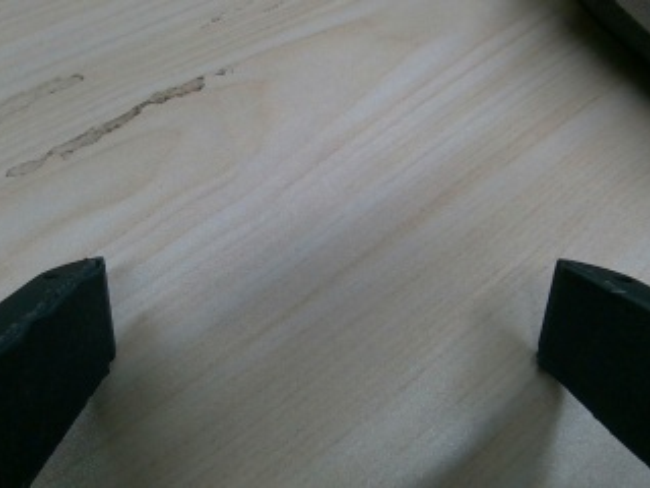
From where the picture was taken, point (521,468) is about 0.099 m away.
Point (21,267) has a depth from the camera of 0.105 m.
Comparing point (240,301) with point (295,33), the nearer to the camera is point (240,301).
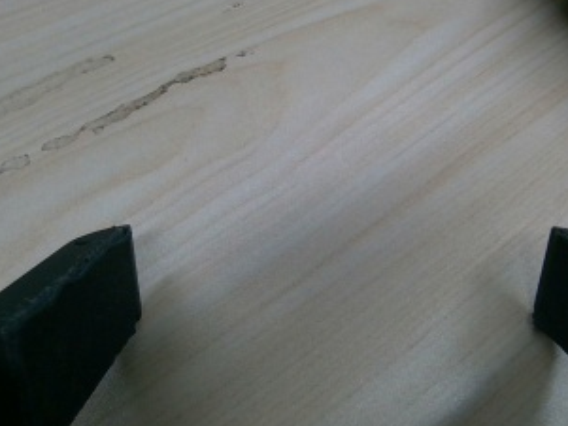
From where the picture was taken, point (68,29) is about 0.148 m away.
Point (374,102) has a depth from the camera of 0.131 m.
